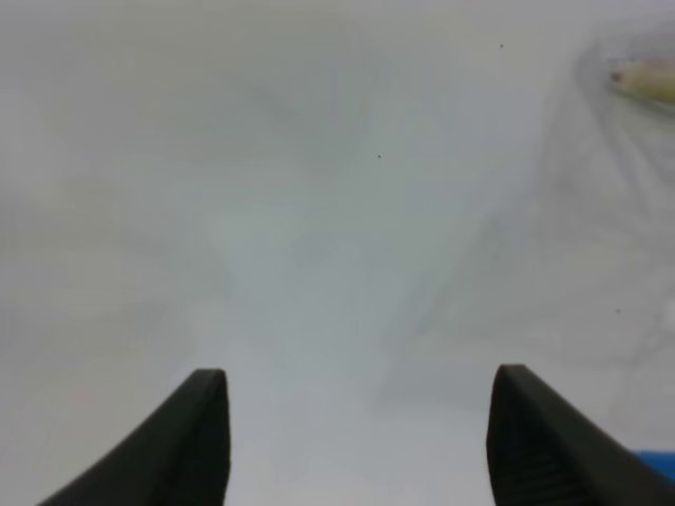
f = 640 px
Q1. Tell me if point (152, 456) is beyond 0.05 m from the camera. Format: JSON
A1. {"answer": true}

